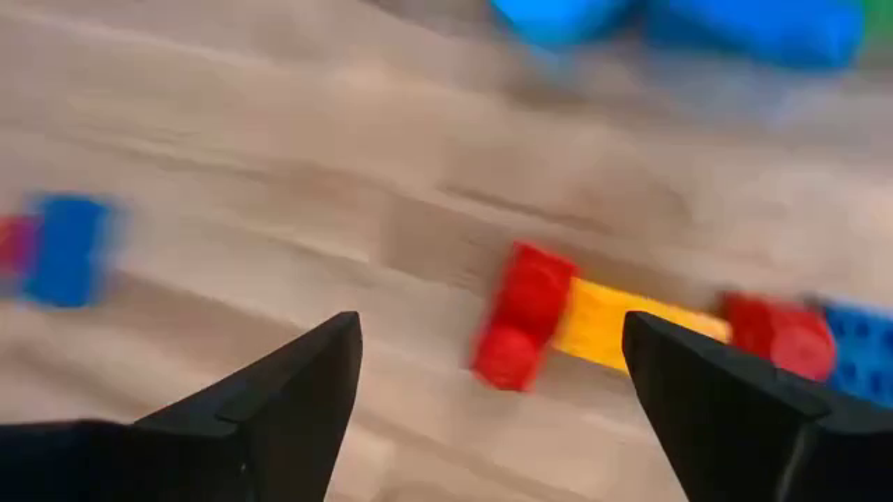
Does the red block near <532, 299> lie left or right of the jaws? right
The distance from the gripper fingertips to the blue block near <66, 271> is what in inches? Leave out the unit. 11.7
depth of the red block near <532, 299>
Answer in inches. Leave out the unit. 7.6
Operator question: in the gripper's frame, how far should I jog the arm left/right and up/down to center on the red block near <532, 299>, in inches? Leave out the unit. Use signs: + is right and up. [0.9, -1.2]
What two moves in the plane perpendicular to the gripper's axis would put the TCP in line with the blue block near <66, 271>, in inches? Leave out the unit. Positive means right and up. [-9.8, -2.0]
